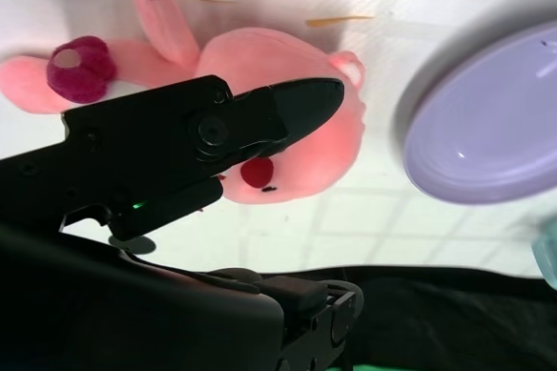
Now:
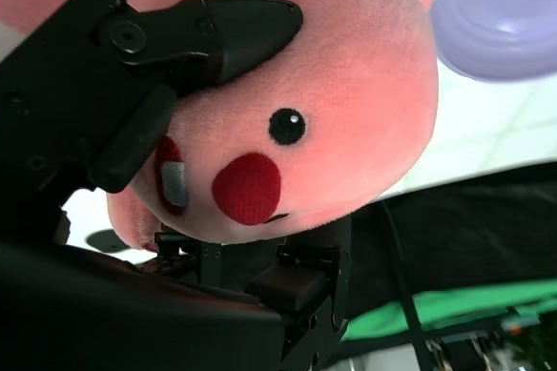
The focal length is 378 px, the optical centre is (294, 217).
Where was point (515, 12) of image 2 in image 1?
[459, 161]
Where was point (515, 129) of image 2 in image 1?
[455, 236]
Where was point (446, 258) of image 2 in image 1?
[389, 339]
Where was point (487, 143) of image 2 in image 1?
[434, 242]
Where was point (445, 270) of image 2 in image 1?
[386, 349]
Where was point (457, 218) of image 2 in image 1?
[404, 306]
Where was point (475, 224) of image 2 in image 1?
[418, 315]
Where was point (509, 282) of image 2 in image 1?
out of view
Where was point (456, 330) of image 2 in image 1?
out of view
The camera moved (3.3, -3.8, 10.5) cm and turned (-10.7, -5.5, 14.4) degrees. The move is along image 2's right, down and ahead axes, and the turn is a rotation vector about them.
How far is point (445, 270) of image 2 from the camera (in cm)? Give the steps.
In image 1: (386, 349)
Lens distortion: small
With the camera's turn undone = (386, 349) rotated by (10.7, 5.5, -14.4) degrees = (442, 247)
Shift in y = 247 − 270 = -23 px
Pixels from centre = 247 − 217 = 30 px
Depth = (focal length × move down − pixels from centre × move ahead) / shift = (378 × (-3.8) − 30 × 10.5) / (-23) = (-1436.4 − 315) / (-23) = -1751.4 / (-23) = 76.1 cm
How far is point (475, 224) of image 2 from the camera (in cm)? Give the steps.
In image 1: (418, 315)
Lens distortion: small
With the camera's turn undone = (418, 315) rotated by (10.7, 5.5, -14.4) degrees = (468, 207)
Shift in y = 207 − 224 = -17 px
Pixels from centre = 207 − 217 = -10 px
Depth = (focal length × move down − pixels from centre × move ahead) / shift = (378 × (-3.8) − (-10) × 10.5) / (-17) = (-1436.4 − (-105)) / (-17) = -1331.4 / (-17) = 78.3 cm
